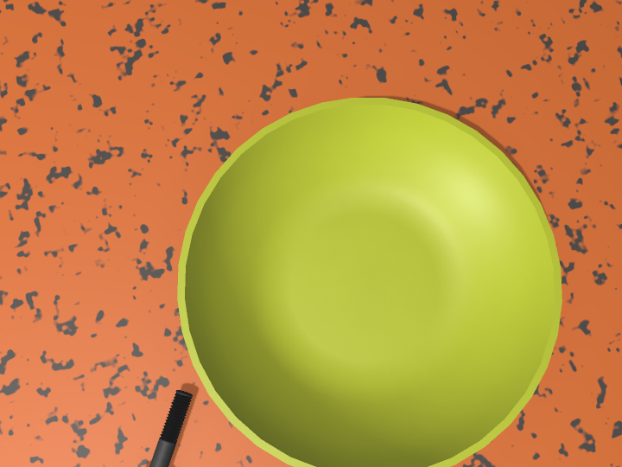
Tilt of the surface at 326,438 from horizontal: 47°
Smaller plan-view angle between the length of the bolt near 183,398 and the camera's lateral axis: 72°
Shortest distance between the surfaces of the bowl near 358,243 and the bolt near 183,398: 2 cm
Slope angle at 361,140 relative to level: 42°
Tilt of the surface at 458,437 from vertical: 34°
